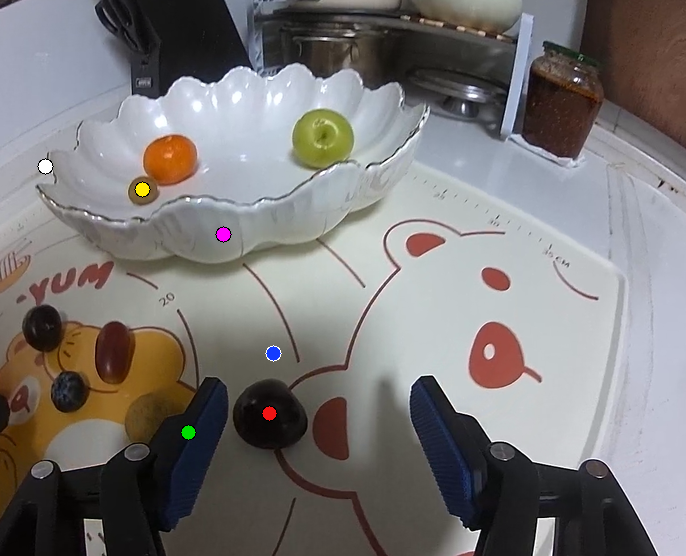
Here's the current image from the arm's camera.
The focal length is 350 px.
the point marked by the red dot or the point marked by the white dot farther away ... the point marked by the white dot
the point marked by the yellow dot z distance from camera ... 9 in
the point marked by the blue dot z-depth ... 6 in
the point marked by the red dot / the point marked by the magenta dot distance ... 3 in
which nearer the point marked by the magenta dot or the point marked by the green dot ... the point marked by the green dot
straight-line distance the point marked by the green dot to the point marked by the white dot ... 18 in
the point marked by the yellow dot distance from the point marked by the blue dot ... 7 in
